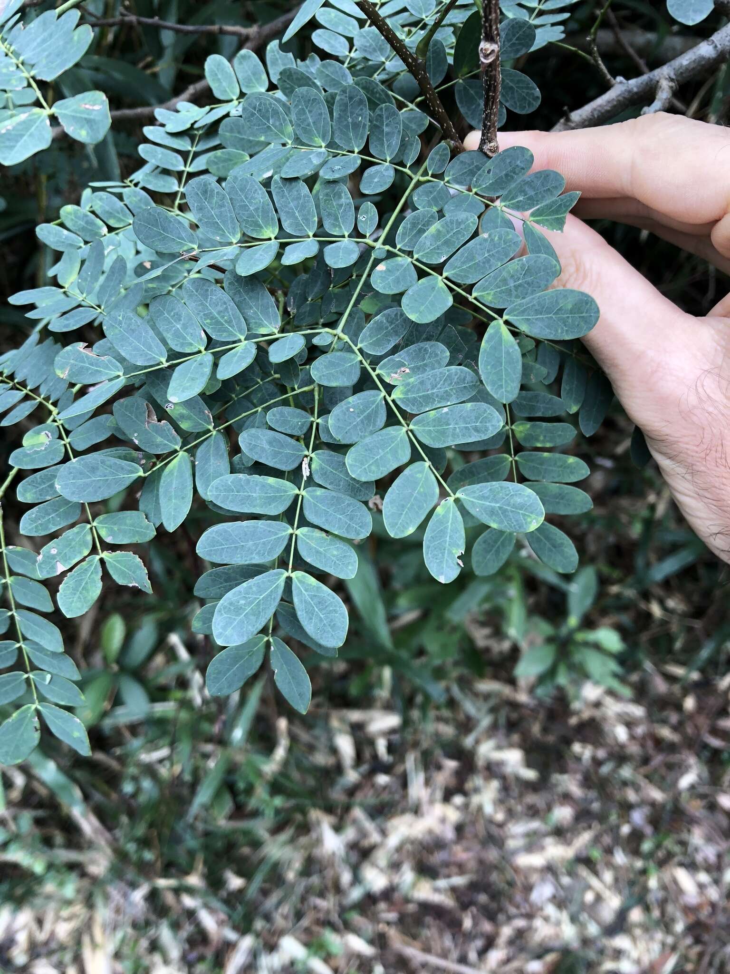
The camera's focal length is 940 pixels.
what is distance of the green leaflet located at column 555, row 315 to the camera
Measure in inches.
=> Its depth is about 11.0 inches.
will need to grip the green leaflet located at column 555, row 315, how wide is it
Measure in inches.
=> Something like 0.6 inches.
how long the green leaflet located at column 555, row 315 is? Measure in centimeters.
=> 2.8 centimeters or so.
